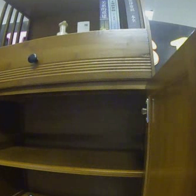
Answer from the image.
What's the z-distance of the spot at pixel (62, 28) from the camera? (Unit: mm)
Maybe 689 millimetres.

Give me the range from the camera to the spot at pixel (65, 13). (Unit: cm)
I'd estimate 83 centimetres.

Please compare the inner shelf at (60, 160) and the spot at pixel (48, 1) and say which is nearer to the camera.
The nearer one is the inner shelf at (60, 160).

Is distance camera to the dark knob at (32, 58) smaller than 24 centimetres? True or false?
false

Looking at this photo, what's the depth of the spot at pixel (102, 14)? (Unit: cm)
The camera is 58 centimetres from the spot at pixel (102, 14).

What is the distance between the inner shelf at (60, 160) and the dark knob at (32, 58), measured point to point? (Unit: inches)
Around 12 inches.

